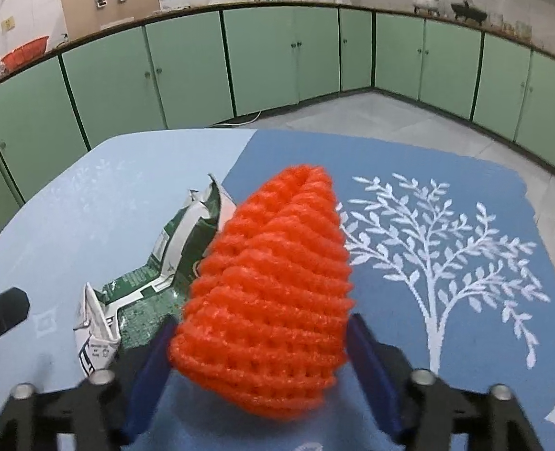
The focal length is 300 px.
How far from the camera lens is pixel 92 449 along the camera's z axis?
0.128ft

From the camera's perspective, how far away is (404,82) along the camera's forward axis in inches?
78.02

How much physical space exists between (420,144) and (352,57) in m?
1.016

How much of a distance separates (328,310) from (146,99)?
1544 mm

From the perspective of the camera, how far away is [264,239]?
0.349 ft

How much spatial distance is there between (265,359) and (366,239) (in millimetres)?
128

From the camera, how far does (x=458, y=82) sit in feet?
5.256

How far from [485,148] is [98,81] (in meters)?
2.189

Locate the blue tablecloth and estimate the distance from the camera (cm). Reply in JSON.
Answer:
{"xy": [478, 364], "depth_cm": 11.7}

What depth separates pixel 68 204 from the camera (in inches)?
10.20

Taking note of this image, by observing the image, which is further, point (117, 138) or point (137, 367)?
point (117, 138)

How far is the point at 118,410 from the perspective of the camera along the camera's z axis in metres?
0.056

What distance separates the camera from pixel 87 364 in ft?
0.368

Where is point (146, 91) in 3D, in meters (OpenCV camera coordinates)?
(-0.659, -0.699, 1.283)

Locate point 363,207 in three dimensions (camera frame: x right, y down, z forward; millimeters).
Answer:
(67, -14, 221)

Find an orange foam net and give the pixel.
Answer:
[272, 288]

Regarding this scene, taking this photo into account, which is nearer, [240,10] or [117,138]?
[117,138]

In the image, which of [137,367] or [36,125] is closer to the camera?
[137,367]

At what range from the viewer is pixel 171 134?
36.2cm
